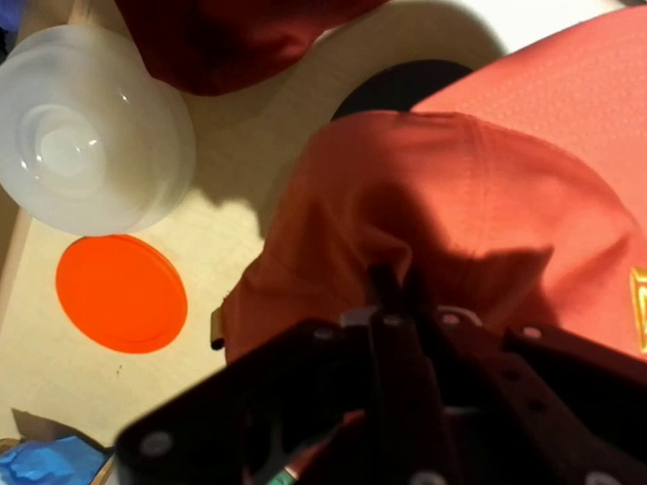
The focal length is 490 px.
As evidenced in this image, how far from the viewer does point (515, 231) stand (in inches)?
6.49

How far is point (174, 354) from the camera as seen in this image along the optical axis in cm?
57.2

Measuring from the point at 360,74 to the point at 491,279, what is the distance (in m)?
0.300

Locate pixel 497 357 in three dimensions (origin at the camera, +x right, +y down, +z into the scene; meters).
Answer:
(0.036, 0.024, 0.105)

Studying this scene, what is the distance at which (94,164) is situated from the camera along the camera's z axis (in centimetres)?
43.1

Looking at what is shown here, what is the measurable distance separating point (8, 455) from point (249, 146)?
0.465 meters

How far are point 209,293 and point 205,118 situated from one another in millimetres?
188

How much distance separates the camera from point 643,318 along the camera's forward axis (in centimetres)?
17.2

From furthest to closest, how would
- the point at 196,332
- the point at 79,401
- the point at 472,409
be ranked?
the point at 79,401, the point at 196,332, the point at 472,409

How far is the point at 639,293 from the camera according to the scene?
174mm

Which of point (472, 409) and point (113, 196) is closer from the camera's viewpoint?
point (472, 409)

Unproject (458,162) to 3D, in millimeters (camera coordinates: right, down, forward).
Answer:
(45, -27, 170)

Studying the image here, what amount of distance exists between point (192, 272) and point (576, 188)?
1.361 ft

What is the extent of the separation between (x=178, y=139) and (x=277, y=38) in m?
0.125

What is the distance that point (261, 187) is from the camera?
18.54 inches

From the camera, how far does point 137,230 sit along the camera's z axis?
49.0cm

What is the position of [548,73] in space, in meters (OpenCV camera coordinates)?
(0.082, -0.062, 0.184)

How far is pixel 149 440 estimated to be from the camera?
0.084 meters

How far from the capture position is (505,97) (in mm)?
187

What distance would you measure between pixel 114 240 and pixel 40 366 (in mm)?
228

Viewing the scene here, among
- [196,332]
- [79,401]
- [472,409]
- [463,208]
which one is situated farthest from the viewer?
[79,401]

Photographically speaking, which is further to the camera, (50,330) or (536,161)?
(50,330)

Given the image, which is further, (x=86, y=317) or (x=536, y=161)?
(x=86, y=317)
